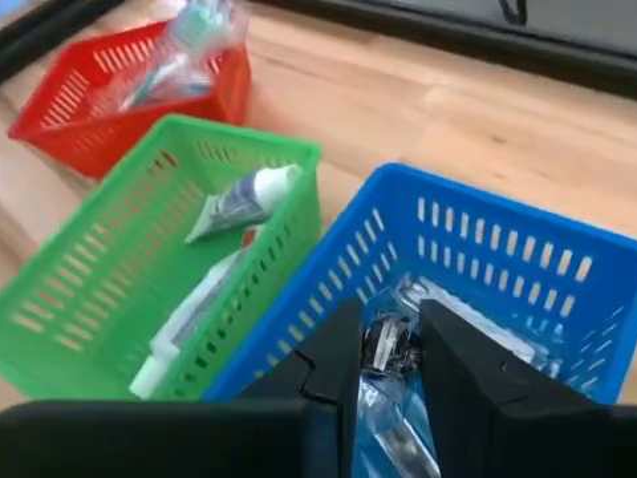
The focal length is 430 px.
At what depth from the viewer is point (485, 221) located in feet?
0.553

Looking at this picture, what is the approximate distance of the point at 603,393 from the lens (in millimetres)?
120

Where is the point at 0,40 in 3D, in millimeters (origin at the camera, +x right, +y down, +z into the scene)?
(-352, -221, 510)

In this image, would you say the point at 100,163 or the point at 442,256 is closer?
the point at 442,256

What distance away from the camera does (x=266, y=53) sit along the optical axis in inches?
15.02

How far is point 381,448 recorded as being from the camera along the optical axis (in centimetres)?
17.1

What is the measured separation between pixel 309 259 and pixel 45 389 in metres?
0.118

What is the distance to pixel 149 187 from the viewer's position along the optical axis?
0.262 m

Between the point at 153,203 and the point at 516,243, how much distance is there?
8.09 inches

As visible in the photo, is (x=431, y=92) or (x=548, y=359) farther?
(x=431, y=92)

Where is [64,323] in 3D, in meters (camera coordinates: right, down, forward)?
(-0.134, 0.045, 0.239)

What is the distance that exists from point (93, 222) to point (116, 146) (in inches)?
3.44

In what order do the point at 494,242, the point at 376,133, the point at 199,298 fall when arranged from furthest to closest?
the point at 376,133, the point at 199,298, the point at 494,242

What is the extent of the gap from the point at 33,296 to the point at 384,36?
11.86 inches

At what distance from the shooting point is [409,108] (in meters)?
0.292

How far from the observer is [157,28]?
1.123 feet

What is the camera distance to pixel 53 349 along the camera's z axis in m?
0.234
